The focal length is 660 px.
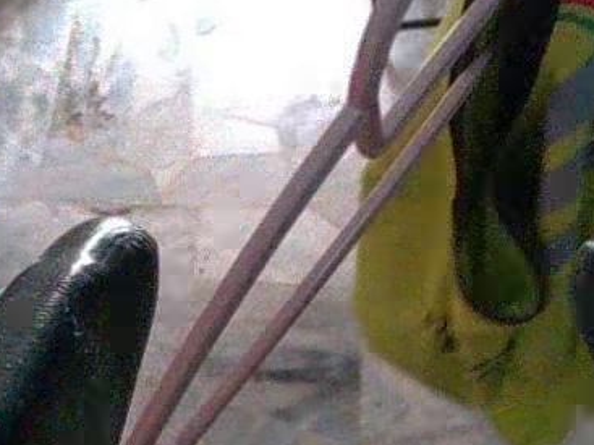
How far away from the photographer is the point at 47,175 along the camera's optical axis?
3.980ft

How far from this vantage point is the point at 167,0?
1533mm

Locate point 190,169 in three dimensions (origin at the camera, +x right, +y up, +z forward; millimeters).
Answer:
(-185, 93, 1151)

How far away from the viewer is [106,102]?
132.2 cm

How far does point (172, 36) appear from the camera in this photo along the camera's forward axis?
1.432 metres

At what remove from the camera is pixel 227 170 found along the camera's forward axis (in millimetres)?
1130

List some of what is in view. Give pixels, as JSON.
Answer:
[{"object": "pink hanger", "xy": [318, 175]}]

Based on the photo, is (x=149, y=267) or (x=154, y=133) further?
(x=154, y=133)

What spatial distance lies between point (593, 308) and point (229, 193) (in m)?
1.015

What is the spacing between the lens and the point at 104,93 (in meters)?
1.344

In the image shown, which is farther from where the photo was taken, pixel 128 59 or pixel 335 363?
pixel 128 59

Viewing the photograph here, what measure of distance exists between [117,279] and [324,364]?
805 millimetres

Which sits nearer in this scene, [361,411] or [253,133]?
[361,411]

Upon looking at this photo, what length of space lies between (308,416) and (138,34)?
986 millimetres

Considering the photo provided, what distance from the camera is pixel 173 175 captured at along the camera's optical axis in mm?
1147

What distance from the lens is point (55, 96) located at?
1.372 m

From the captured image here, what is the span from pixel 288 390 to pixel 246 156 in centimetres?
44.7

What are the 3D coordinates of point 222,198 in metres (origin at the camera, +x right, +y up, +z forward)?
(-0.122, 0.040, 1.089)
